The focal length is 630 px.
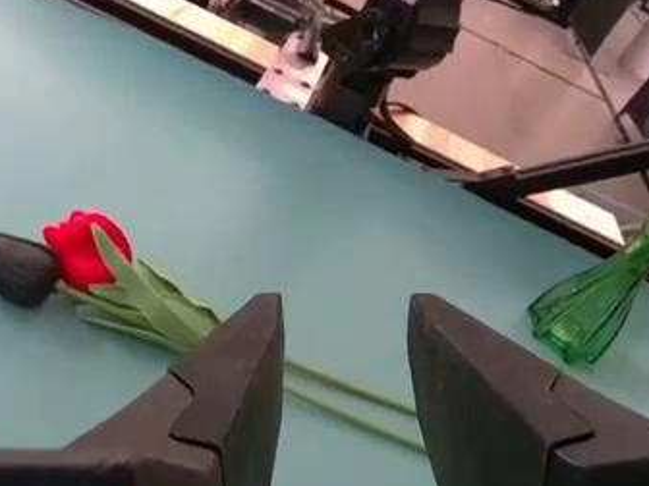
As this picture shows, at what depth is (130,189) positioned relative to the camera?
426 mm

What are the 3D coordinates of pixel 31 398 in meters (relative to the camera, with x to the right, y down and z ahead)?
(-0.139, 0.074, 0.294)

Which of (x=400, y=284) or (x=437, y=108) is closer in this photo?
(x=400, y=284)

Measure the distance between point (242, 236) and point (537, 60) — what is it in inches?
173.67

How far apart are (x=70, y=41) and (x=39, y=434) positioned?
370 millimetres

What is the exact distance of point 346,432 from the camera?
359 millimetres

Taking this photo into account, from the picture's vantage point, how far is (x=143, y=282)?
0.332 meters

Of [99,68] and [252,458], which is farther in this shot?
[99,68]

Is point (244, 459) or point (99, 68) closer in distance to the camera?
point (244, 459)

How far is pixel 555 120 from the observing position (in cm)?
357.6

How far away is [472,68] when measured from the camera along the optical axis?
3653 mm

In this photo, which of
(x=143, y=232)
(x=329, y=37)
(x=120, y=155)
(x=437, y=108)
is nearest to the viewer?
(x=143, y=232)

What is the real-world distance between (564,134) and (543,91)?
0.526 m

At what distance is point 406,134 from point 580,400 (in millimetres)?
613

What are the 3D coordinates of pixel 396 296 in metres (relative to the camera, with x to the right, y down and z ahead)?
(0.053, 0.039, 0.467)

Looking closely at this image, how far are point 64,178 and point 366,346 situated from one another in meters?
0.229

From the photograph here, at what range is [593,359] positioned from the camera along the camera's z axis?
0.507m

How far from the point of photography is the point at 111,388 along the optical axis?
315 mm

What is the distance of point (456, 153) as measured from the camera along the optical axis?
685 mm

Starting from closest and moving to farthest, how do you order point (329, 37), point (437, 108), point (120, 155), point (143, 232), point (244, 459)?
1. point (244, 459)
2. point (143, 232)
3. point (120, 155)
4. point (329, 37)
5. point (437, 108)

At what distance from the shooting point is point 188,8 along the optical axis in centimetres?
70.4

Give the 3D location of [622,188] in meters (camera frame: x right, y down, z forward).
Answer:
(1.413, -0.264, 3.015)

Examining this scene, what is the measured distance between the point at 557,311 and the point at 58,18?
49.9 centimetres
